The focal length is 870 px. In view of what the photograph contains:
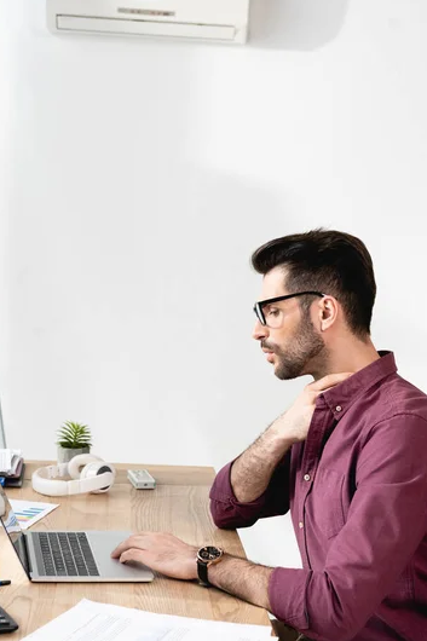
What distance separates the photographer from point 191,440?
3.35 m

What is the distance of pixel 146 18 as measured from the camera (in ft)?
10.5

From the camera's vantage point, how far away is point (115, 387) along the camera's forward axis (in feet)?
10.9

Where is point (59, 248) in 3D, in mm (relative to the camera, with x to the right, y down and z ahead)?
(-574, -269, 3261)

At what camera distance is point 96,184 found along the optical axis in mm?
3266

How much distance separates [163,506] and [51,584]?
0.60 m

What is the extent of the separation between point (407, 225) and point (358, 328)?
1771mm

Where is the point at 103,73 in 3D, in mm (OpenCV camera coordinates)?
(-408, -917, 3243)

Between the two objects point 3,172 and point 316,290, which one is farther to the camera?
point 3,172

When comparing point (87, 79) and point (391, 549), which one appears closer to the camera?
point (391, 549)

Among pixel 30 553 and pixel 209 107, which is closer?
pixel 30 553

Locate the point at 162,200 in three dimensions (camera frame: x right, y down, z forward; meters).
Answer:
(-0.19, -0.45, 3.30)

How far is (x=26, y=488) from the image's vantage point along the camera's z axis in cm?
216

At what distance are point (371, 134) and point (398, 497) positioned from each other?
2.27m

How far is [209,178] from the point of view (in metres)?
3.31

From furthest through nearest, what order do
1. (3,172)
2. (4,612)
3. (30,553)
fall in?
(3,172) > (30,553) > (4,612)

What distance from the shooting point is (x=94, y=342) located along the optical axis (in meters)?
3.29

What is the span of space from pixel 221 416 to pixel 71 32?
153cm

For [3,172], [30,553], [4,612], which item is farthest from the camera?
[3,172]

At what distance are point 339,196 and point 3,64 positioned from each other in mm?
1349

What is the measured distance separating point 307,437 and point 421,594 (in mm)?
363

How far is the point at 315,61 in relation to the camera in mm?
3330

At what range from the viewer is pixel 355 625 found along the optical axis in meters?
1.32
